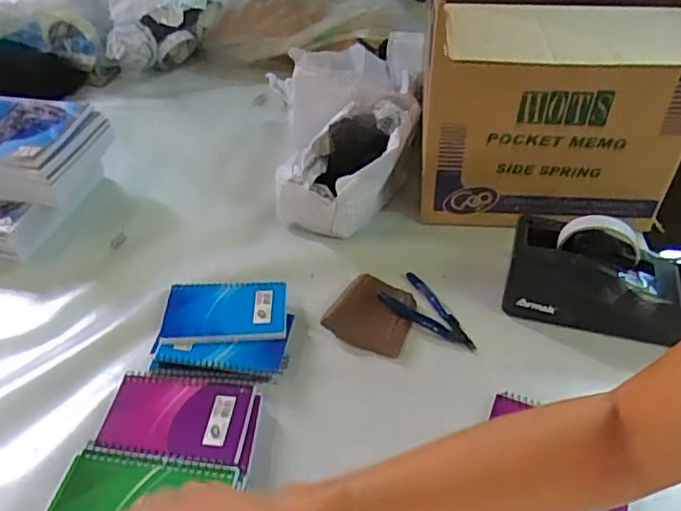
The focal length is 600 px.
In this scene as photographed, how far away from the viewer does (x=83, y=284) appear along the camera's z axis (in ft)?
2.432

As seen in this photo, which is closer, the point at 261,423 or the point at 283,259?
the point at 261,423

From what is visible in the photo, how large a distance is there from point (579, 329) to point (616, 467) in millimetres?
318

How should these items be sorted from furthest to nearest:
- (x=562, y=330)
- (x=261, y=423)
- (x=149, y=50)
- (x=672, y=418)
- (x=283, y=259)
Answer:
(x=149, y=50) → (x=283, y=259) → (x=562, y=330) → (x=261, y=423) → (x=672, y=418)

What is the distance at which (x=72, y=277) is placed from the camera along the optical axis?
75.7 cm

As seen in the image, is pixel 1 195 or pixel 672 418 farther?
pixel 1 195

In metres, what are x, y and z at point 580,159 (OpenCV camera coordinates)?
(0.291, -0.116, 0.713)

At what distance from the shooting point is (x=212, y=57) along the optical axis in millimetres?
1179

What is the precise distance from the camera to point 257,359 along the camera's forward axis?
2.032 ft

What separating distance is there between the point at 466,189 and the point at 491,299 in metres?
0.155

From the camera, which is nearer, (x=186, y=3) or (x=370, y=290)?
(x=370, y=290)

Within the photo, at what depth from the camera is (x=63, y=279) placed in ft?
2.483

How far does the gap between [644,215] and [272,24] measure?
737mm

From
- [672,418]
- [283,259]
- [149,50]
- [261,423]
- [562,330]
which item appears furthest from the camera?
[149,50]

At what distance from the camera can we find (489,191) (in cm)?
75.9

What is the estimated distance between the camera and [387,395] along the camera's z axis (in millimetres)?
597

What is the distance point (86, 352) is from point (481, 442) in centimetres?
46.4

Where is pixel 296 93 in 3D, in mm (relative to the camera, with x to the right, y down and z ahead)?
(-63, -235, 867)

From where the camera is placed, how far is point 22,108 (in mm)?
824

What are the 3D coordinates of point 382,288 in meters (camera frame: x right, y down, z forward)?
(0.049, 0.039, 0.691)

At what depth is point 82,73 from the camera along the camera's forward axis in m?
1.101

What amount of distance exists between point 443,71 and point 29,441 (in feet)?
1.815

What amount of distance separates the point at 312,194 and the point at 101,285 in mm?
278
